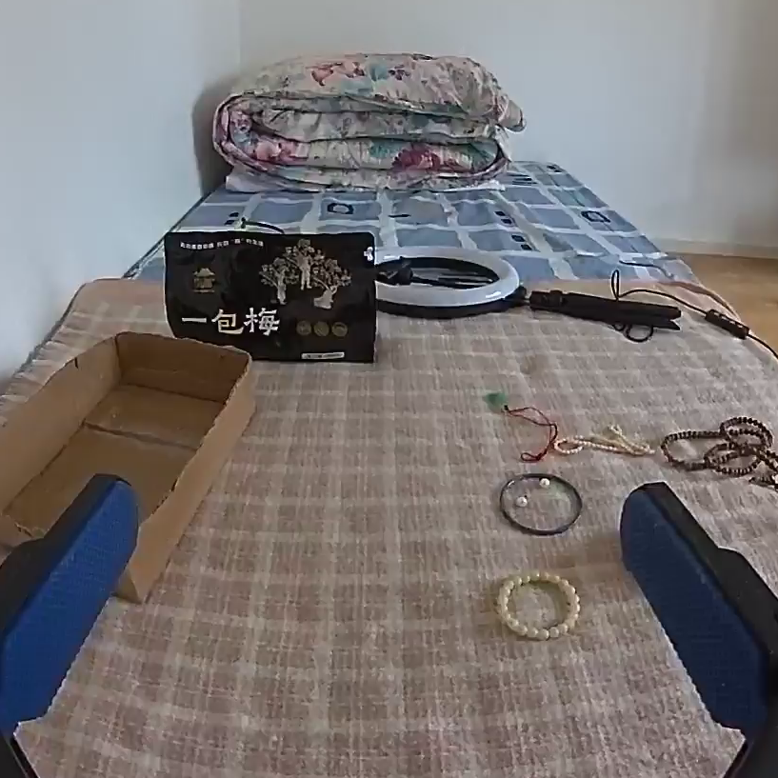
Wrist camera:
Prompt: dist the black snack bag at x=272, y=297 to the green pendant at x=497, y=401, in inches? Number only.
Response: 10.5

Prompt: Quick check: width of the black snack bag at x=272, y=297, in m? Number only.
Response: 0.145

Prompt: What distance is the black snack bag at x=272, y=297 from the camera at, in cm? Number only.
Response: 64.3

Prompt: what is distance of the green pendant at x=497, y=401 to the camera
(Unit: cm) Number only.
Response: 59.1

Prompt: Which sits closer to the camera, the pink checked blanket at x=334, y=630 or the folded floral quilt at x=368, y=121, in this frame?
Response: pink checked blanket

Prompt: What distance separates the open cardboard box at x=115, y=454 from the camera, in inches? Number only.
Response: 19.3

